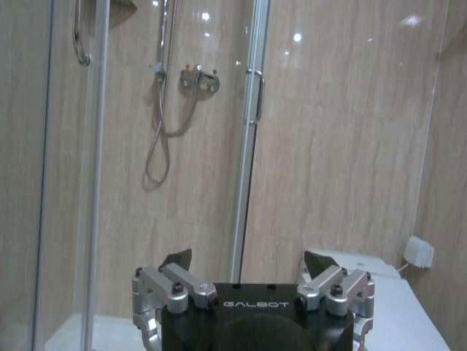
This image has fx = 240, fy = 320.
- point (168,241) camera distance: 1.34m
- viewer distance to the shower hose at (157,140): 1.31m
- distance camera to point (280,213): 1.40m
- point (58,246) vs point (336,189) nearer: point (58,246)
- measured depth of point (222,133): 1.34m
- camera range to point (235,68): 1.34m
